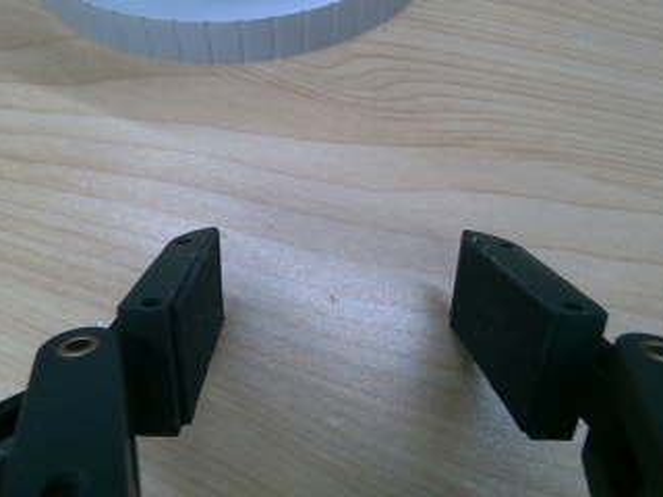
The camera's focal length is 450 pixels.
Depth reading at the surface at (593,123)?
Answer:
14.5 cm
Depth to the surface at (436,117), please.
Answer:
14.2 cm
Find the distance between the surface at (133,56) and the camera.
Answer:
14.6 cm
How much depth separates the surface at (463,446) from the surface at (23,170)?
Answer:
2.4 cm
